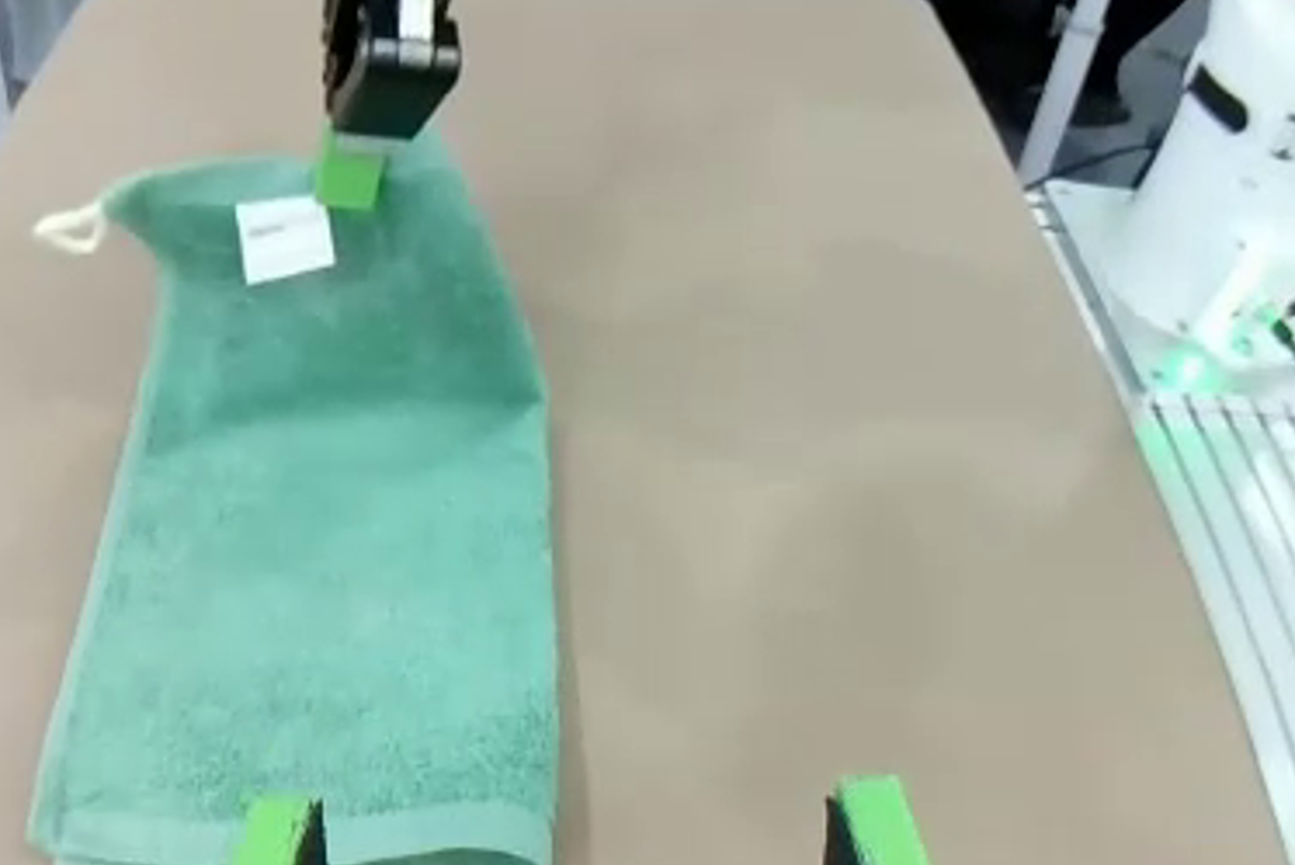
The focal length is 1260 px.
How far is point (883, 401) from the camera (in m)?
0.562
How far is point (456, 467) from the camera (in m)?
0.512
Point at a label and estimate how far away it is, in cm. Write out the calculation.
Position in the image: (282, 231)
Edge pixels: (239, 245), (332, 232)
Apparent size = √((332 − 239)² + (245 − 232)²) = 94 px
Actual size ≈ 3.3 cm
Distance from the camera = focal length × actual size ÷ apparent size = 1260 × 3.3 ÷ 94 = 44.2 cm
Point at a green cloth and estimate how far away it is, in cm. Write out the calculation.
Position in the image: (321, 602)
Edge pixels: (108, 510), (546, 519)
Apparent size = √((546 − 108)² + (519 − 510)²) = 438 px
Actual size ≈ 17.6 cm
Distance from the camera = focal length × actual size ÷ apparent size = 1260 × 17.6 ÷ 438 = 50.6 cm
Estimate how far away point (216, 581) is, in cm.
46.5
